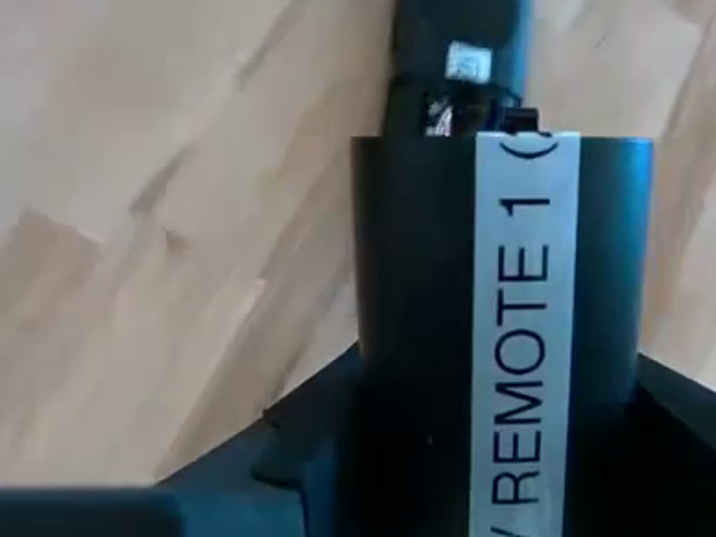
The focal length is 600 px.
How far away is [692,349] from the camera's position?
18.1cm

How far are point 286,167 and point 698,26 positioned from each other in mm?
160

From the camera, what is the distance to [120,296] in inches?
6.74

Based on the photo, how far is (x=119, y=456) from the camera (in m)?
0.163

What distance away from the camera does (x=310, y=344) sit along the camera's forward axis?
0.566 ft

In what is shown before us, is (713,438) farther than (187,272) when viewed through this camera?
No

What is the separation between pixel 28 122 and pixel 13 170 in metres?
0.014

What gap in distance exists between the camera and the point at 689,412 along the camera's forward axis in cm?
7.1

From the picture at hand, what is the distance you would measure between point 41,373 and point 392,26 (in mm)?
141

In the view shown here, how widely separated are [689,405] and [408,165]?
48 millimetres

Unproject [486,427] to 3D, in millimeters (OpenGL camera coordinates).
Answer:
(16, -19, -71)

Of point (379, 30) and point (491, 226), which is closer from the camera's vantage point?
point (491, 226)

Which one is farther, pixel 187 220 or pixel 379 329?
pixel 187 220

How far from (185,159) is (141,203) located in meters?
0.018

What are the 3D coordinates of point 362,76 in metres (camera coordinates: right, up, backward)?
(0.002, 0.061, -0.190)

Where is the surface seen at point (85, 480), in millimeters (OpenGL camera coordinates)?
(-69, -54, -162)

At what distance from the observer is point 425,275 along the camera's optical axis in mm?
71

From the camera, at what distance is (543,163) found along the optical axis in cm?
6.5

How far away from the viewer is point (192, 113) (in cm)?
18.3

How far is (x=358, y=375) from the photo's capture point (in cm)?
8.8
